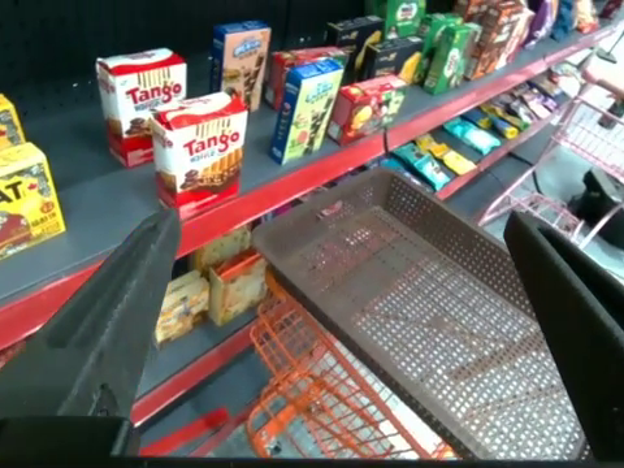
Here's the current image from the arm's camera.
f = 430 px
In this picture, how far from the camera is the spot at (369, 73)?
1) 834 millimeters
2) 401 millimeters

1

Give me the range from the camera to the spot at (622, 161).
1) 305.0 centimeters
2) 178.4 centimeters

2

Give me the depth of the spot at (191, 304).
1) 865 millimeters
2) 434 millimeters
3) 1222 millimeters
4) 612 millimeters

1

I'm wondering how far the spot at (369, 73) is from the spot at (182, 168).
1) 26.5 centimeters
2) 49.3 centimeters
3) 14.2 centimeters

2

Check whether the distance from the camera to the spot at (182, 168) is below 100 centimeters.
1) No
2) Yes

2

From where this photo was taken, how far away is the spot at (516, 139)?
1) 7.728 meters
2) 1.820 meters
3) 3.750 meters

2

